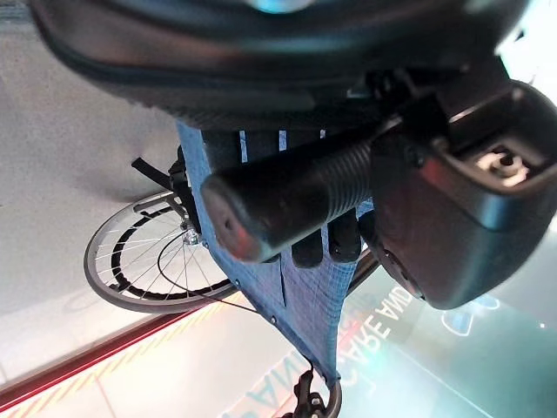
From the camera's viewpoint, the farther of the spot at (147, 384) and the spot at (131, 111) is the spot at (147, 384).
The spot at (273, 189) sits 80 mm from the camera.
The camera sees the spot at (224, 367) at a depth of 1124 mm.
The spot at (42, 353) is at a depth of 813 mm.
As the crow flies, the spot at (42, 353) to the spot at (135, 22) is 1179 mm.
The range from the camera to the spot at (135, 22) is 42 mm.
